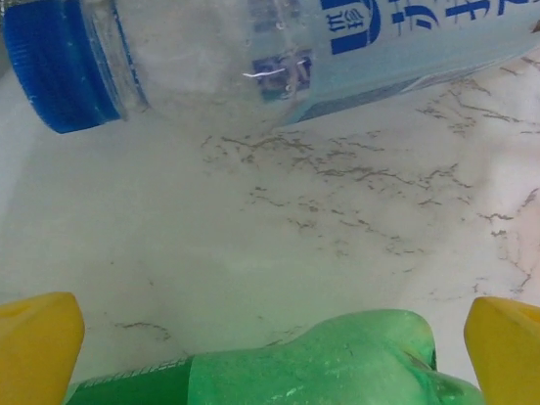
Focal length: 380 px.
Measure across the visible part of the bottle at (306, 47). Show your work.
Physical span ≈ 13.8 cm
Opposite edges: (8, 47), (534, 47)
Span in the image = 534 - 8 = 526 px
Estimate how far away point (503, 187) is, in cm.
15.7
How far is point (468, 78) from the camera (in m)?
0.155
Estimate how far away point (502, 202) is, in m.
0.156
